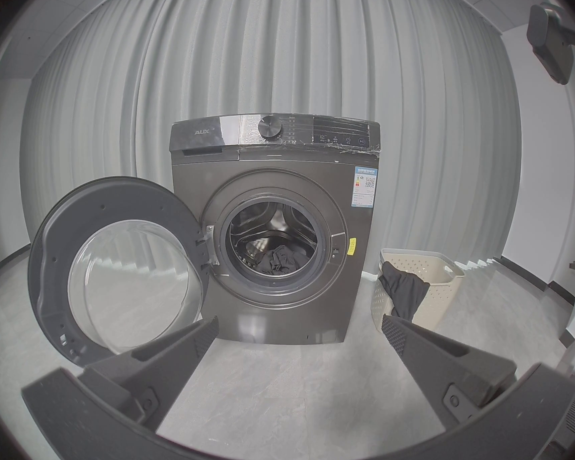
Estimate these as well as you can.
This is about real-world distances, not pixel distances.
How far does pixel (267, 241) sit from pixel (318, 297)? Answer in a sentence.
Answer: The Euclidean distance from pixel (318, 297) to pixel (267, 241) measures 0.375 m.
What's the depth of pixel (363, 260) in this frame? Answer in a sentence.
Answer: In camera coordinates, pixel (363, 260) has a depth of 0.520 m.
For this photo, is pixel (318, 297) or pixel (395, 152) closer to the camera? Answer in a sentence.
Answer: Between pixel (395, 152) and pixel (318, 297), the nearer to the camera turns out to be pixel (318, 297).
